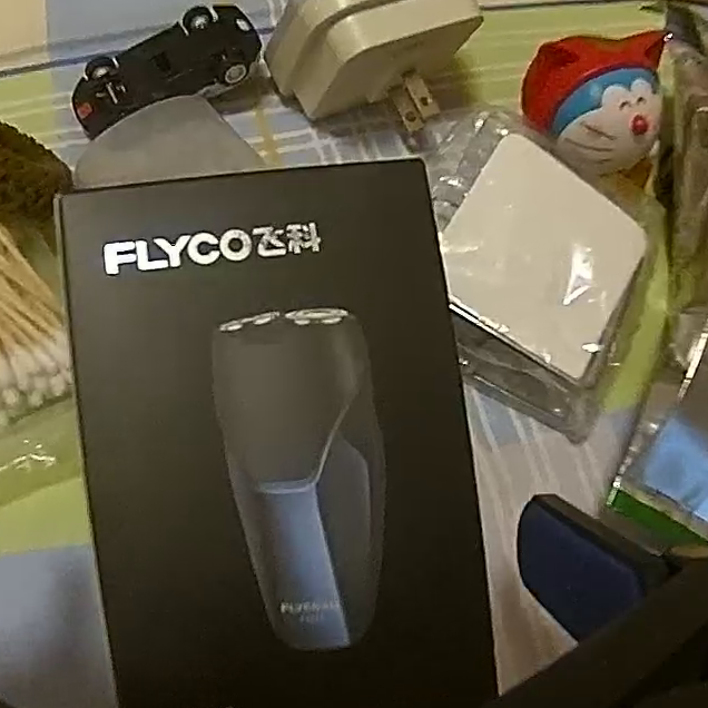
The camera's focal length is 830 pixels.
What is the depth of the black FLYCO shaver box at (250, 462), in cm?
16.6
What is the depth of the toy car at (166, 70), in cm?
28.1
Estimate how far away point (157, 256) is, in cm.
16.6
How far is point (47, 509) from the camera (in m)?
0.216
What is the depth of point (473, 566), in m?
0.159
